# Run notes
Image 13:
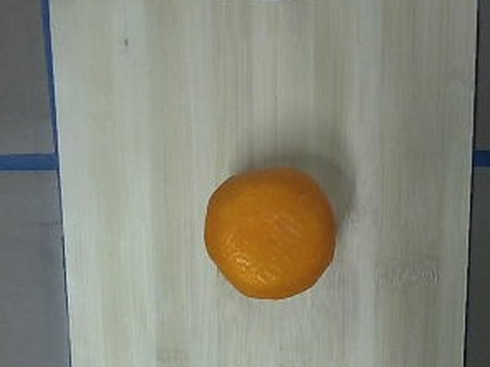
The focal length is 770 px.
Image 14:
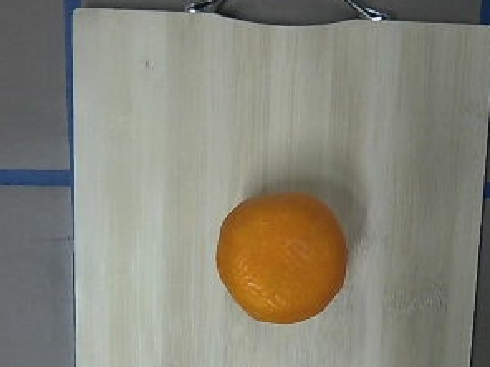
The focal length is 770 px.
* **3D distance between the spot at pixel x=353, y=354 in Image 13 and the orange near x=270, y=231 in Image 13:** 4.7 inches.
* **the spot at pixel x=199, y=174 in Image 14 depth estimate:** 18.1 inches.
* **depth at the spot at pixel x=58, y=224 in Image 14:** 19.2 inches.
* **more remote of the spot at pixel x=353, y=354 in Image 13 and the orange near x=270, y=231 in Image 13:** The spot at pixel x=353, y=354 in Image 13.
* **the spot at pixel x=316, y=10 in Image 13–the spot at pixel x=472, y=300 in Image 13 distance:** 7.7 inches.
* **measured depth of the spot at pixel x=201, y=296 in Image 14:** 18.4 inches.
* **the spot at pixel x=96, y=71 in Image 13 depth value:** 18.1 inches.
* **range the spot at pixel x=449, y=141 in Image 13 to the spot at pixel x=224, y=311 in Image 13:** 6.6 inches.
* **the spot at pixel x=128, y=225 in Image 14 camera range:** 18.5 inches.
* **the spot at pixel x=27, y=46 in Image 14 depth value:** 18.8 inches.
